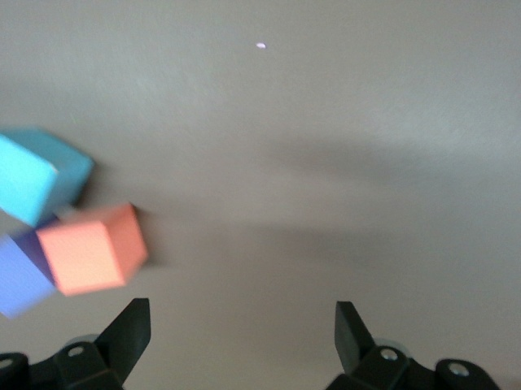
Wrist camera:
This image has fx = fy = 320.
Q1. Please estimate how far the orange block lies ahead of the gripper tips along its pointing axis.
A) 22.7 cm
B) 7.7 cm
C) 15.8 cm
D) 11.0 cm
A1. D

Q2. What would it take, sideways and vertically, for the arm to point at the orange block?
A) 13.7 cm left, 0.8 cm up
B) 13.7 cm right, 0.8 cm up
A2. A

